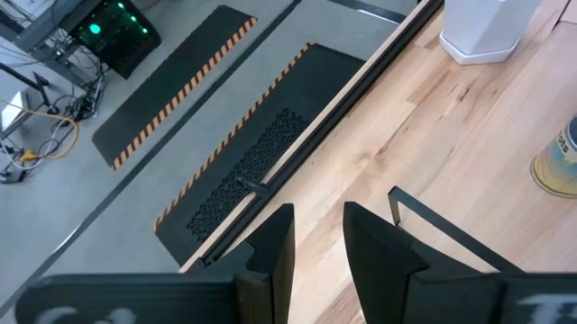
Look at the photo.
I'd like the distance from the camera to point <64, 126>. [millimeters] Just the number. 2527
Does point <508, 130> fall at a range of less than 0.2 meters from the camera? no
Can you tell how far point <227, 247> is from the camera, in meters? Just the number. 0.522
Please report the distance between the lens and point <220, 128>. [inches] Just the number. 73.7
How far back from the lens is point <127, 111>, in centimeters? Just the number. 229.0
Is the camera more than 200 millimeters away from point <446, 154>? yes
